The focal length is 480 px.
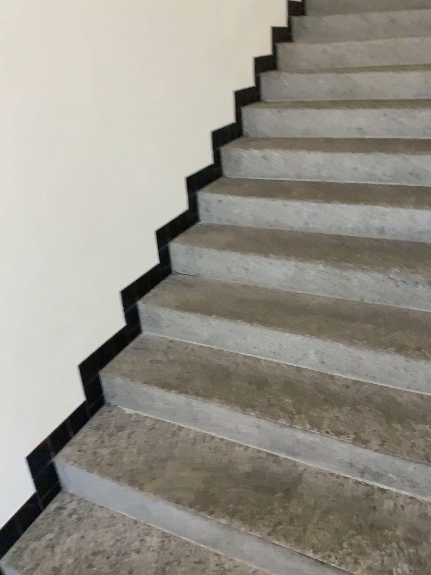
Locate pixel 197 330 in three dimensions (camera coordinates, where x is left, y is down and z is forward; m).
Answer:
(0.07, 0.20, 1.92)

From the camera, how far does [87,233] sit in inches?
65.5

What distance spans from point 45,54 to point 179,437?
1.30m

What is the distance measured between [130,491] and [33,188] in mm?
1005

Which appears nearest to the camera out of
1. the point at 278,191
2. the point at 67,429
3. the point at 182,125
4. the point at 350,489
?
the point at 350,489

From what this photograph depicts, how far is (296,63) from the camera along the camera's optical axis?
2.95 m

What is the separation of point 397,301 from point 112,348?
3.65ft

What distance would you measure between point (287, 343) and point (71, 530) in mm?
954

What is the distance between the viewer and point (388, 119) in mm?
2459

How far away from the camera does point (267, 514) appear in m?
1.39

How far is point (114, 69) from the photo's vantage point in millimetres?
1674

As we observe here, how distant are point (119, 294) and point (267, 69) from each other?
185cm

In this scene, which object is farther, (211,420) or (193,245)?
(193,245)

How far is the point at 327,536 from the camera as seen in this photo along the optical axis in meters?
1.32

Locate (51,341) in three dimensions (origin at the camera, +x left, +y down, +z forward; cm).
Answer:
(54, 20, 158)

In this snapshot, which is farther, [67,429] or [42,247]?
[67,429]

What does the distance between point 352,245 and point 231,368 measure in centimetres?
74

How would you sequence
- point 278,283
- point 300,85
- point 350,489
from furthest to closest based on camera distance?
1. point 300,85
2. point 278,283
3. point 350,489

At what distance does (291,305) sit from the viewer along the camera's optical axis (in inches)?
74.0

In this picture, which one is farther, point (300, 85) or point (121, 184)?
point (300, 85)

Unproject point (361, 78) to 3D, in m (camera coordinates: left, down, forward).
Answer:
(-0.82, -1.14, 2.68)

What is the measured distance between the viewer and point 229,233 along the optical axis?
2.23 meters

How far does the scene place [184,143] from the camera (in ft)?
7.24
